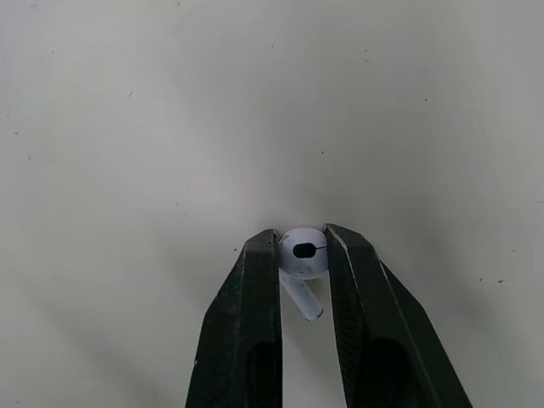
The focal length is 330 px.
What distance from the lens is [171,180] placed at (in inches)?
4.08

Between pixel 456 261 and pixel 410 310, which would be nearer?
pixel 410 310

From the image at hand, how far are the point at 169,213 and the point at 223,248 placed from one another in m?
0.02

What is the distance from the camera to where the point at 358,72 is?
0.09 meters

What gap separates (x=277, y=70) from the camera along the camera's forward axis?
92 millimetres

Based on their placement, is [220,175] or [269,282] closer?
[269,282]

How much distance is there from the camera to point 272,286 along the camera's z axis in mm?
70

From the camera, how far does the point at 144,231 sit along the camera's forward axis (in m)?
0.11

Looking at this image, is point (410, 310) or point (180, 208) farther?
point (180, 208)

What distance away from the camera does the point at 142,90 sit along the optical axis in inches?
3.82

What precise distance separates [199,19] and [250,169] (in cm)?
4.4

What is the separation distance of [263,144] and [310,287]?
47 mm

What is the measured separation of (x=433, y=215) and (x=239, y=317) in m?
0.07

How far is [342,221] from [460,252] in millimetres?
37

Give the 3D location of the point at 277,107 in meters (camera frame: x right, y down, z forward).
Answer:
(0.001, -0.028, 0.095)

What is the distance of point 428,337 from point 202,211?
7.2cm

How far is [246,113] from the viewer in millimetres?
96

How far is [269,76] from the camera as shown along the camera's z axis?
0.303ft

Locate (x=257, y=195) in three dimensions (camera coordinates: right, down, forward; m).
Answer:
(-0.005, -0.003, 0.103)

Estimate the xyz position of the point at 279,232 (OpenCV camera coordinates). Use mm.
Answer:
(2, 9, 106)

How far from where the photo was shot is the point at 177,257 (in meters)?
0.11
